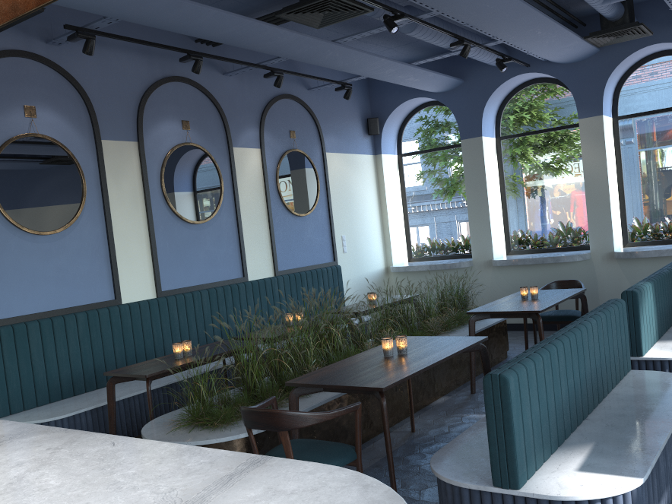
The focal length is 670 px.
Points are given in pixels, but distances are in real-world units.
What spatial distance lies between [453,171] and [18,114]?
616 cm

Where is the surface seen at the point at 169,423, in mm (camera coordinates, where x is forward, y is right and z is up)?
(4268, -1054, -1082)

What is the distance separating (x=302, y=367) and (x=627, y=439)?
237 cm

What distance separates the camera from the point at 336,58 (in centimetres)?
705

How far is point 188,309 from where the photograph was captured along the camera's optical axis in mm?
6885

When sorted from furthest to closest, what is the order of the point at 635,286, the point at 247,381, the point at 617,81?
1. the point at 617,81
2. the point at 635,286
3. the point at 247,381

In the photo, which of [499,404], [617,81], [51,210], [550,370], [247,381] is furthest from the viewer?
[617,81]

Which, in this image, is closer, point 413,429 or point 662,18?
point 413,429

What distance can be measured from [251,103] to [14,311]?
3712mm

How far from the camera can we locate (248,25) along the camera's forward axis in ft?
19.0

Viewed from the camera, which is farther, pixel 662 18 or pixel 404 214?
pixel 404 214

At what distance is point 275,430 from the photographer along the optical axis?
3297 millimetres

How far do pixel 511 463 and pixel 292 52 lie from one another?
15.9 ft

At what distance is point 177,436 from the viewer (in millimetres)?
4123

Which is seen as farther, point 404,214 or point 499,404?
point 404,214

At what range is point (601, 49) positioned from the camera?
26.9 feet

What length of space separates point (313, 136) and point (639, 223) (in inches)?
172

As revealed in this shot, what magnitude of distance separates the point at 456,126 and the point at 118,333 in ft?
19.3

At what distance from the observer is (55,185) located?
587 cm

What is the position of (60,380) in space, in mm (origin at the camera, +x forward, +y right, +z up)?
(5696, -2313, -1080)

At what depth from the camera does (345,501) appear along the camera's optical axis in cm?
130

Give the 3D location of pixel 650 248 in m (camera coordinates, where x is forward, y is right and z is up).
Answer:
(7.99, 3.76, 0.04)

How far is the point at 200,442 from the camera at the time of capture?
13.1 feet
